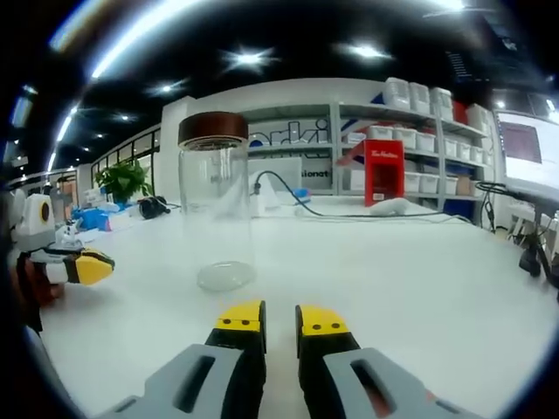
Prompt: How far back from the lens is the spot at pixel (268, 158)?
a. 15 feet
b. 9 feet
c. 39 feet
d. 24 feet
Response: b. 9 feet

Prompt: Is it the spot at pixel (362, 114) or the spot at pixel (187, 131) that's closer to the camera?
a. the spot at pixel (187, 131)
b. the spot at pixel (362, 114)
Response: a. the spot at pixel (187, 131)

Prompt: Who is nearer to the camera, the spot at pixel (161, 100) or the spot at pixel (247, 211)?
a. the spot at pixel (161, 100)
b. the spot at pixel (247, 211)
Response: b. the spot at pixel (247, 211)

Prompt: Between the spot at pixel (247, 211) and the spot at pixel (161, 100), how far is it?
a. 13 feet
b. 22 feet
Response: a. 13 feet

